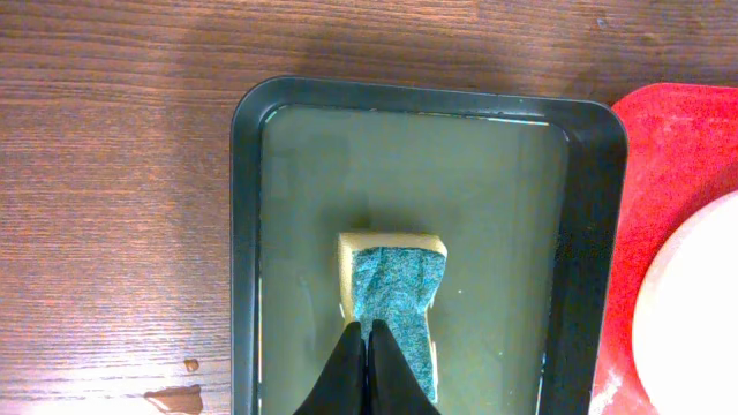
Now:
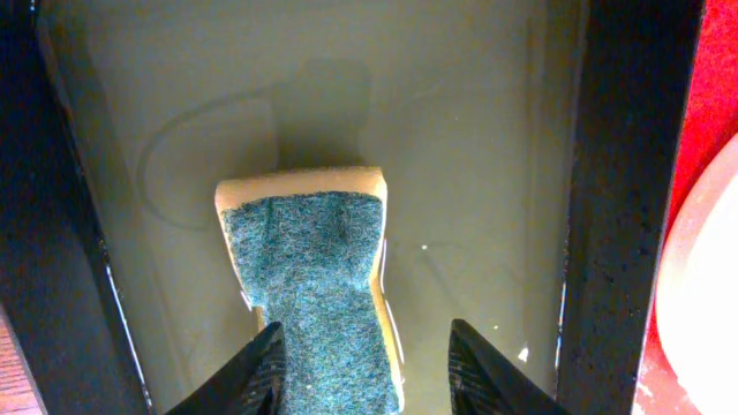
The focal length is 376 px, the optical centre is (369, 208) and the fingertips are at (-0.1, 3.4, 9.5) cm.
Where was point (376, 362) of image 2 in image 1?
[425, 363]
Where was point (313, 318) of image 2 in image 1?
[395, 325]
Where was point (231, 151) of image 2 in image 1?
[350, 214]
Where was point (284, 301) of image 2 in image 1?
[377, 312]
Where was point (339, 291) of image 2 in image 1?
[410, 311]
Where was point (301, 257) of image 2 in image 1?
[395, 285]
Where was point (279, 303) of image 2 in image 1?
[372, 314]
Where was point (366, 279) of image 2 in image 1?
[425, 306]
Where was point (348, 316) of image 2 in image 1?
[412, 329]
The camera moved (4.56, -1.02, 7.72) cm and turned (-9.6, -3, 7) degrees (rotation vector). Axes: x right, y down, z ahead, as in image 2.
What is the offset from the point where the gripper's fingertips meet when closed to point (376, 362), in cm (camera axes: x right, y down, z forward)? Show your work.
Match in image 1: (425, 363)
Lens distortion: small
Corrected for the turn = (425, 363) rotated by (9.6, 3, -7) degrees = (456, 286)
Parallax in x = 456 − 376 = 80 px
Pixels from centre = 456 − 369 = 87 px
Depth = (focal length × move right − pixels from centre × move ahead) ÷ parallax = (376 × 4.56 − 87 × 7.72) ÷ 80 = (1714.56 − 671.64) ÷ 80 = 1042.92 ÷ 80 = 13.0 cm
Right of the camera = (x − centre x) × depth ÷ focal length = (376 − 369) × 13.0 ÷ 376 = 0.2 cm
Down from the camera = (y − centre y) × depth ÷ focal length = (362 − 208) × 13.0 ÷ 376 = 5.3 cm
Offset = (right, down, depth) − fingertips = (0.2, 5.3, 13.0) − (-0.1, 3.4, 9.5) = (0.3, 1.9, 3.5) cm
Between the fingers? no
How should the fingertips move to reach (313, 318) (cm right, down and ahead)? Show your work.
Match in image 1: (395, 325)
Lens distortion: small
Corrected for the turn = (395, 325) rotated by (9.6, 3, -7) degrees = (423, 254)
Parallax in x = 423 − 313 = 110 px
Pixels from centre = 423 − 369 = 54 px
Depth = (focal length × move right − pixels from centre × move ahead) ÷ parallax = (376 × 4.56 − 54 × 7.72) ÷ 110 = (1714.56 − 416.88) ÷ 110 = 1297.68 ÷ 110 = 11.8 cm
Right of the camera = (x − centre x) × depth ÷ focal length = (313 − 369) × 11.8 ÷ 376 = -1.8 cm
Down from the camera = (y − centre y) × depth ÷ focal length = (318 − 208) × 11.8 ÷ 376 = 3.5 cm
Offset = (right, down, depth) − fingertips = (-1.8, 3.5, 11.8) − (-0.1, 3.4, 9.5) = (-1.7, 0.1, 2.3) cm
Between the fingers? no
